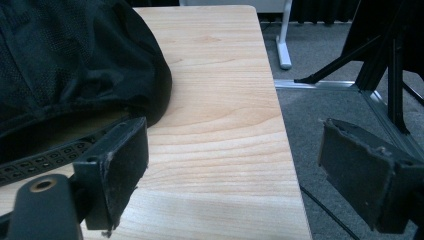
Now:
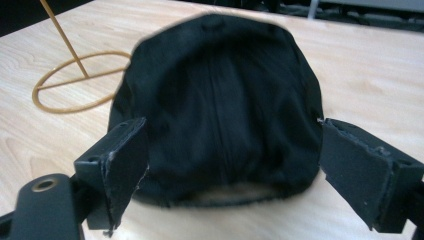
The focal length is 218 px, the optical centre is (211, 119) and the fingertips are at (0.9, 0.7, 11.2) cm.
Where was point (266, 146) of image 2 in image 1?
[84, 68]
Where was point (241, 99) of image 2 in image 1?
[36, 22]
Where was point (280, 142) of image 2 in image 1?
[104, 64]
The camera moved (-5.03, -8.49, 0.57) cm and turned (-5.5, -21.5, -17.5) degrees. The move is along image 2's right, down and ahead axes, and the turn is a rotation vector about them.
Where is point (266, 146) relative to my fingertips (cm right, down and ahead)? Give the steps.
Match in image 1: (84, 68)
Lens distortion: small
Without the rotation = (84, 68) rotated by (5.5, 21.5, 17.5) degrees = (196, 31)
Parallax in y = 31 − 146 = -115 px
Pixels from centre = 31 − 119 = -88 px
Depth = (focal length × move down − pixels from centre × move ahead) / parallax = (218 × (-8.49) − (-88) × 0.57) / (-115) = (-1850.82 − (-50.16)) / (-115) = -1800.66 / (-115) = 15.7 cm
Right of the camera = (x − centre x) × depth / focal length = (266 − 211) × 15.7 / 218 = 4.0 cm
Down from the camera = (y − centre y) × depth / focal length = (146 − 119) × 15.7 / 218 = 1.9 cm
Offset = (right, down, depth) − fingertips = (4.0, 1.9, 15.7) − (0.9, 0.7, 11.2) = (3.1, 1.2, 4.5) cm
Is that point where the fingertips would close? no
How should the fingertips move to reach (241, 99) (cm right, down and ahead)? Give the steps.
Match in image 1: (36, 22)
Lens distortion: small
Without the rotation = (36, 22) rotated by (5.5, 21.5, 17.5) degrees = (170, -17)
Parallax in y = -17 − 99 = -116 px
Pixels from centre = -17 − 119 = -136 px
Depth = (focal length × move down − pixels from centre × move ahead) / parallax = (218 × (-8.49) − (-136) × 0.57) / (-116) = (-1850.82 − (-77.52)) / (-116) = -1773.3 / (-116) = 15.3 cm
Right of the camera = (x − centre x) × depth / focal length = (241 − 211) × 15.3 / 218 = 2.1 cm
Down from the camera = (y − centre y) × depth / focal length = (99 − 119) × 15.3 / 218 = -1.4 cm
Offset = (right, down, depth) − fingertips = (2.1, -1.4, 15.3) − (0.9, 0.7, 11.2) = (1.2, -2.1, 4.1) cm
Is that point where the fingertips would close? no
